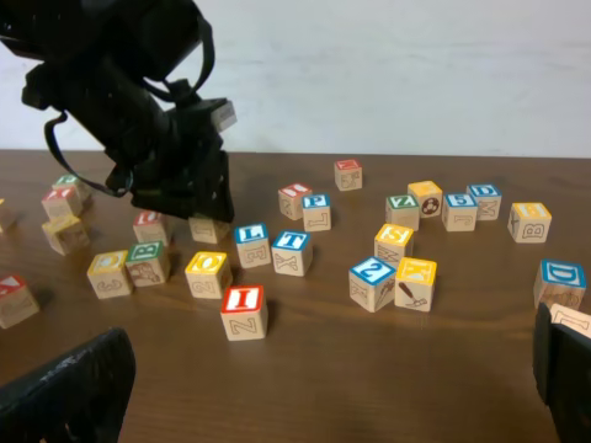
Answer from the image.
1. Estimate how much forward motion is left before the fingertips draw level with the J-marked block at (560, 283). (Unit: cm)
19.6
2. For alignment with the wooden cube at (8, 299), is a rightward move of the end effector required? Write 1 for yes and 0 for no.
0
3. How far is the J-marked block at (560, 283) laterally from where the fingertips are? (Unit: cm) Count left as positive.
-18.2
